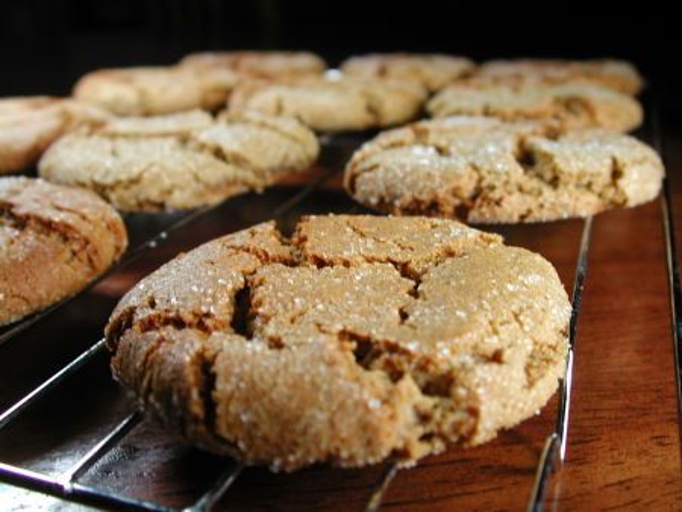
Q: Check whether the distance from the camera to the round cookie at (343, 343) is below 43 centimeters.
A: Yep.
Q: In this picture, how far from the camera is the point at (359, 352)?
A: 18.8 centimeters.
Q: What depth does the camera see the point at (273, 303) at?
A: 19.8 centimeters.
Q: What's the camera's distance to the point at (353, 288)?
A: 20.3 centimeters.
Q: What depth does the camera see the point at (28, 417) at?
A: 20.9 centimeters.
